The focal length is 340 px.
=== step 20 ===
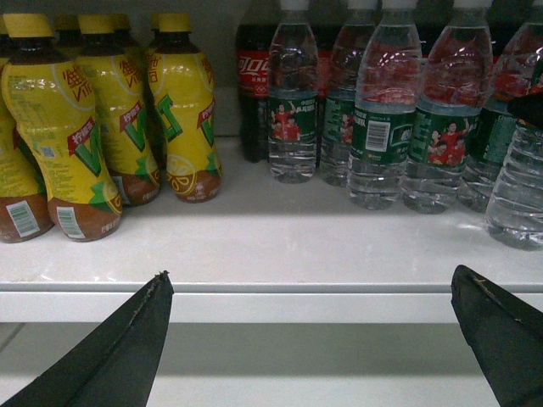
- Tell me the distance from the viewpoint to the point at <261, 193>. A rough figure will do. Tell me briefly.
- Roughly 18 inches.
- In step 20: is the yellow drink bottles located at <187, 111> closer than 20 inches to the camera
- Yes
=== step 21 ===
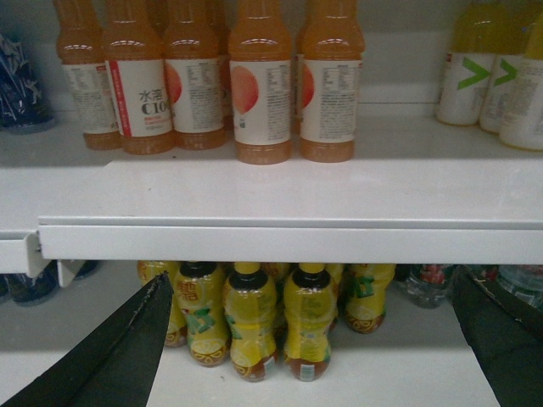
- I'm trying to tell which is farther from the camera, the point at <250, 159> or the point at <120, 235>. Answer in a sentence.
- The point at <250, 159> is the farther one.
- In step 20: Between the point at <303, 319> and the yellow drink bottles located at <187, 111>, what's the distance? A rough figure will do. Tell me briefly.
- Approximately 10 inches.
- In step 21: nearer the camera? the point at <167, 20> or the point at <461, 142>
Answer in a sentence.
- The point at <167, 20> is nearer.
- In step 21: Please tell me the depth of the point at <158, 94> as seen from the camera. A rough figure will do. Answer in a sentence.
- That's 15 inches.
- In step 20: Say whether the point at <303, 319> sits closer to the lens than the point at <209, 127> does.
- Yes
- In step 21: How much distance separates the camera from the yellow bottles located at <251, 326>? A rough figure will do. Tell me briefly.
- Depth: 16 inches.
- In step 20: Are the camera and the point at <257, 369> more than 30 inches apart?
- No
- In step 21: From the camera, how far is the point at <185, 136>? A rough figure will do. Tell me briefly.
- 16 inches from the camera.
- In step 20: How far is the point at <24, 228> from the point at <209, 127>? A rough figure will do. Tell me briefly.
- approx 9 inches
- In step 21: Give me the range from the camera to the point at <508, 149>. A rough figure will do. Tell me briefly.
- Estimated at 17 inches.
